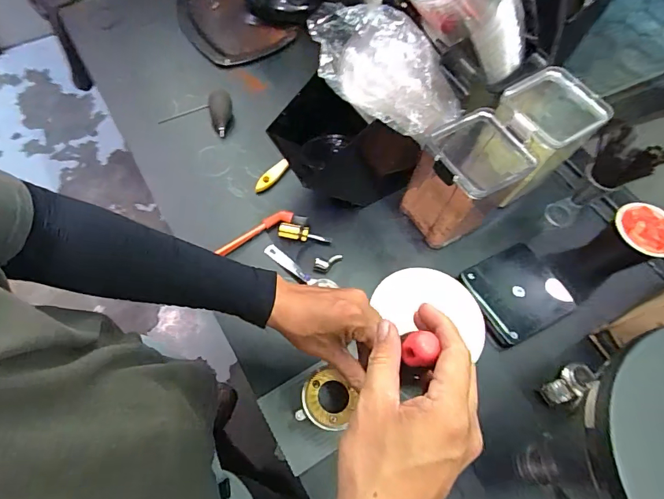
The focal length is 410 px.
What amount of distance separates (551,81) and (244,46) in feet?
1.849

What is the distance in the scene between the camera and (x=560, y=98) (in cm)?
63.3

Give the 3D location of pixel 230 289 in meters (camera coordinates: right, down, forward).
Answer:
(-0.107, 0.042, 0.424)

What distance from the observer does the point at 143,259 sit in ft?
1.303

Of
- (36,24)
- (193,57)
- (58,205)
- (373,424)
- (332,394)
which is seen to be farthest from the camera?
(36,24)

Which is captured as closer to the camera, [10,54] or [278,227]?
[278,227]

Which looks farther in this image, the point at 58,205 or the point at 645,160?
the point at 645,160

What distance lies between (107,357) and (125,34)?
29.99 inches

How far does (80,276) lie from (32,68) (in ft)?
7.037

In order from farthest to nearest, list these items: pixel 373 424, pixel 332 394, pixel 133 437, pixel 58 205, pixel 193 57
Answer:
pixel 193 57
pixel 332 394
pixel 58 205
pixel 133 437
pixel 373 424

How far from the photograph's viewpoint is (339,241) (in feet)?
2.090

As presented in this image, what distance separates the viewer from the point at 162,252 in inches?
15.93

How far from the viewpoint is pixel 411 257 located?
64.1 cm

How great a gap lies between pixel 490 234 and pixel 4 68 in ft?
7.631

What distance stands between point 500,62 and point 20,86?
222.3 centimetres

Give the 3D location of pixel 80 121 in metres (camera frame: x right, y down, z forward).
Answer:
(-1.182, -0.600, 1.817)

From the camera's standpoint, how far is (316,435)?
51.3cm

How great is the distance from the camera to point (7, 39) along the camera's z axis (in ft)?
5.862

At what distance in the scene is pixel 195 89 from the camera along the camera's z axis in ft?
2.470

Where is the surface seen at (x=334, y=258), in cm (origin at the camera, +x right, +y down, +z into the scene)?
(0.1, 1.3, 62.1)

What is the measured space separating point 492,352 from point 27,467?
561mm

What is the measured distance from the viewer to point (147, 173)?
2.166 ft

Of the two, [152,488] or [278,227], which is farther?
[278,227]
